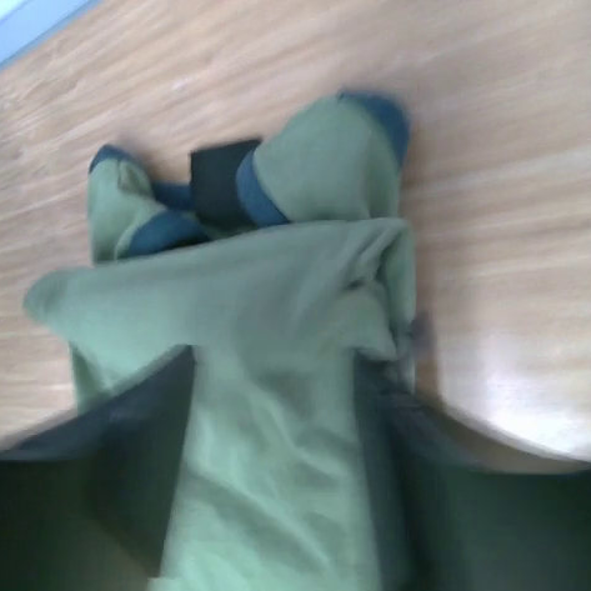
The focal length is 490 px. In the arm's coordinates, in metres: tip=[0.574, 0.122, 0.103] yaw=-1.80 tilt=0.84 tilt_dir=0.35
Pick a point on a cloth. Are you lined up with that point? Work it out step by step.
Cloth: at (275, 305)
Spot straight below the gripper: (327, 330)
Gap right in the picture: about -0.019 m
Gap up in the picture: about 0.008 m
Picture right, in the arm's axes = (cos(yaw), sin(yaw)) = (cos(-1.80), sin(-1.80)) = (-0.227, -0.974)
Picture up, in the arm's axes = (-sin(yaw), cos(yaw)) = (0.974, -0.227)
Move = gap right * picture right + gap up * picture up = -0.019 * (-0.227, -0.974) + 0.008 * (0.974, -0.227) = (0.012, 0.017) m
Target = tip + move = (0.574, 0.122) + (0.012, 0.017) = (0.586, 0.139) m
Length of the move = sqrt(0.012^2 + 0.017^2) = 0.021 m
Lined up (within 0.02 m)? 0.021 >= 0.02, so no
